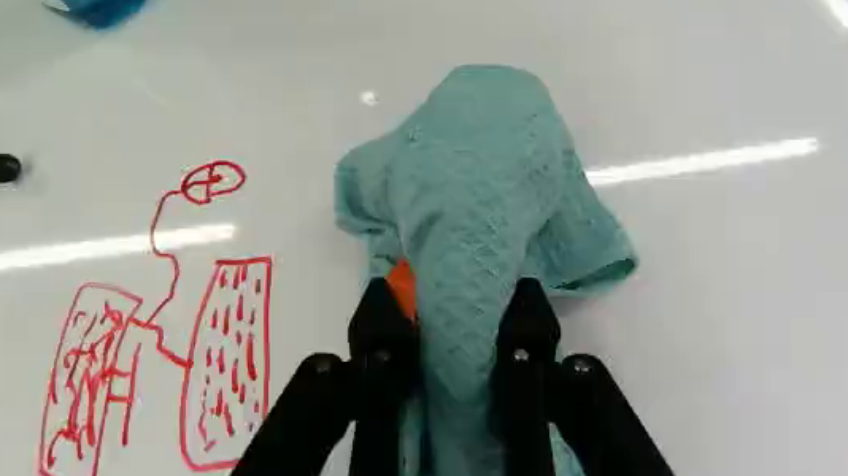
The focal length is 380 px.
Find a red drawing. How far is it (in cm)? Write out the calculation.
Location: (224, 392)
Edges: (222, 469), (227, 261)
Size in pixels = √((227 − 222)² + (469 − 261)²) = 208 px
Physical size ≈ 10.1 cm
Depth = focal length × physical size / size in pixels = 380 × 10.1 / 208 = 18.5 cm
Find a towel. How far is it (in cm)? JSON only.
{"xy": [475, 194], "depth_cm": 12.6}
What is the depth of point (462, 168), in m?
0.129
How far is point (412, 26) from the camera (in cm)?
28.3
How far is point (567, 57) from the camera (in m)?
0.270
